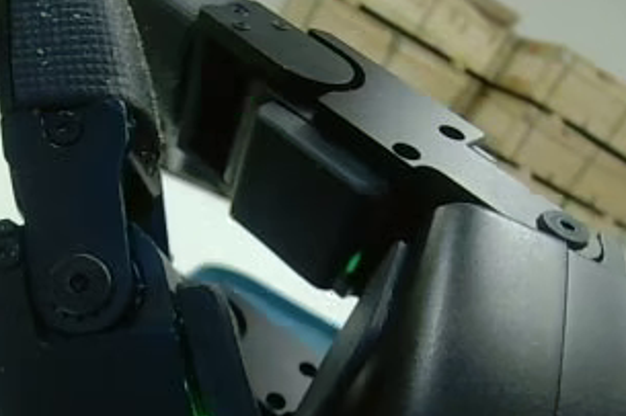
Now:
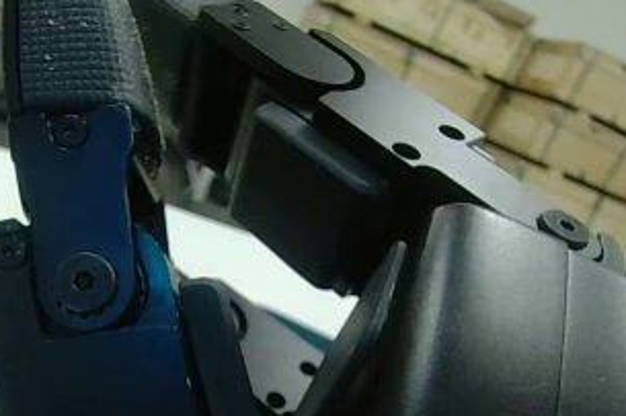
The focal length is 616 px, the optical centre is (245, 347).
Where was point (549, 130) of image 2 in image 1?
[522, 130]
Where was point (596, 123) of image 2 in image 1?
[567, 127]
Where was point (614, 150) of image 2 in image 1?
[582, 155]
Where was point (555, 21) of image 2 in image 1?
[538, 22]
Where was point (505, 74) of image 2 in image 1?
[486, 70]
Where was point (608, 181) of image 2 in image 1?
[573, 185]
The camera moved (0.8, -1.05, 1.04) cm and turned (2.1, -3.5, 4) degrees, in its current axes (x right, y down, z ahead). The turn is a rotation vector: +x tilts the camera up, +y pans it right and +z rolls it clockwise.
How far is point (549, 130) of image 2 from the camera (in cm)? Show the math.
Same point in image 1: (522, 130)
Lens distortion: small
Corrected for the turn = (522, 130) rotated by (-2.1, 3.5, -4) degrees = (549, 129)
Parallax in y = 129 - 130 = -1 px, too small to triangulate
Depth ≈ 262.3 cm
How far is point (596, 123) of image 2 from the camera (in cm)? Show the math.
Same point in image 1: (567, 127)
Lens distortion: small
Corrected for the turn = (567, 127) rotated by (-2.1, 3.5, -4) degrees = (596, 122)
Parallax in y = 122 - 123 = -1 px, too small to triangulate
Depth ≈ 260.7 cm
